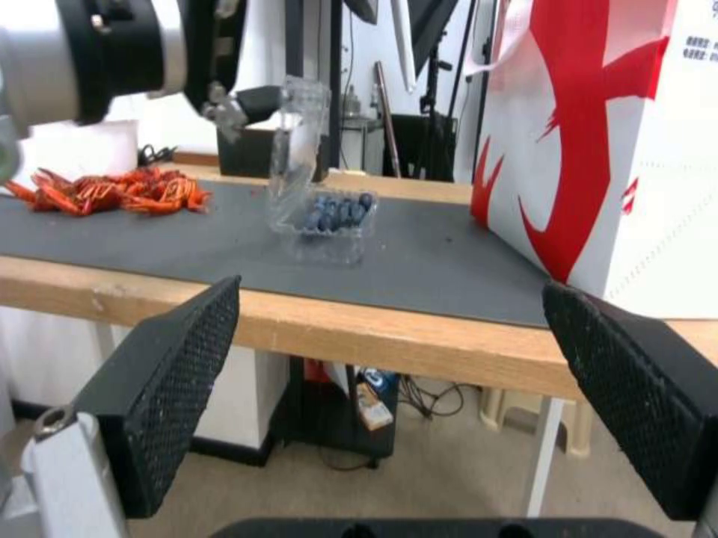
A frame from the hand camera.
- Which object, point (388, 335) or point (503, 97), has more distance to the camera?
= point (503, 97)
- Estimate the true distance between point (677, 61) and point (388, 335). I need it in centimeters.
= 24.8
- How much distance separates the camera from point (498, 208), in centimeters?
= 45.4
